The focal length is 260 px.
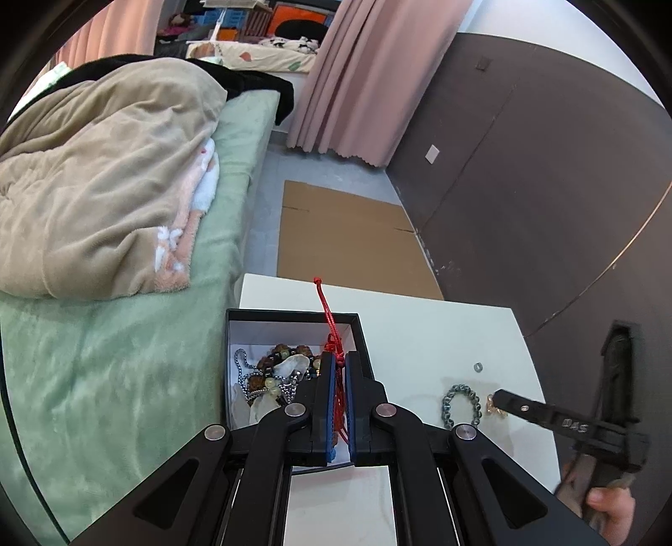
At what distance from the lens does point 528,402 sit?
17.3cm

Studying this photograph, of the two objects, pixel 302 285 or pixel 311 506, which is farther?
pixel 302 285

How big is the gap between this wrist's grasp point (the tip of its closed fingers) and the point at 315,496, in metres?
0.133

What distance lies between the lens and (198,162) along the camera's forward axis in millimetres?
334

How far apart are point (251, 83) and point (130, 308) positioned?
3.334ft

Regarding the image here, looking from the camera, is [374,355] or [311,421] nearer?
[311,421]

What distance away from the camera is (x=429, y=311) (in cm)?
32.7

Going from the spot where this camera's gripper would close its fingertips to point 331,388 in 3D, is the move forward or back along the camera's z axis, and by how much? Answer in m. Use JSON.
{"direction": "back", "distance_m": 0.037}

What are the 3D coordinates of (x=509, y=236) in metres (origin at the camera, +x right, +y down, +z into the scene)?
(0.594, -0.193, 0.738)

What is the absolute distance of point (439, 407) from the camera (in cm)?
24.6

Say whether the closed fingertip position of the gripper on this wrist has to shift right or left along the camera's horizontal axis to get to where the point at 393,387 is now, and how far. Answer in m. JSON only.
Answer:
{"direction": "right", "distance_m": 0.057}

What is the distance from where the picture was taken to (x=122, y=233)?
0.186 metres

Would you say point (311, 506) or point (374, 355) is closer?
point (311, 506)

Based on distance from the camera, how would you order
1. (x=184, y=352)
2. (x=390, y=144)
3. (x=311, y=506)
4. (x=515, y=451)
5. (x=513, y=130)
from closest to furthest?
(x=311, y=506) < (x=184, y=352) < (x=515, y=451) < (x=513, y=130) < (x=390, y=144)

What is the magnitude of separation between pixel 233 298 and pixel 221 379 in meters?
0.100

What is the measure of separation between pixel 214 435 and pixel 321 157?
67.01 inches

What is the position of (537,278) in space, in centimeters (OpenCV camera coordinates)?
(61.4, -4.1, 62.4)

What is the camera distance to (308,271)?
90.3 centimetres

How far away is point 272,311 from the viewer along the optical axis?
18.7 centimetres

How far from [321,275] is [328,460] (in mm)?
848

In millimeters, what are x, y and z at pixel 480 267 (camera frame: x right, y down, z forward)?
(535, -91, 865)

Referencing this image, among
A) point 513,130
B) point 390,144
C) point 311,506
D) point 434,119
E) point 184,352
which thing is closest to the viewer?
point 311,506

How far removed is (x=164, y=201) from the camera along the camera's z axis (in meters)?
0.254

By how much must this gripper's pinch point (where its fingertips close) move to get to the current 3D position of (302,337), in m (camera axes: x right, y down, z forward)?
(-0.030, 0.004, 0.088)

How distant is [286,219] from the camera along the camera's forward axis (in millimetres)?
1029

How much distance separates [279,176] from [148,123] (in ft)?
3.304

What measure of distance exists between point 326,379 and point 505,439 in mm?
301
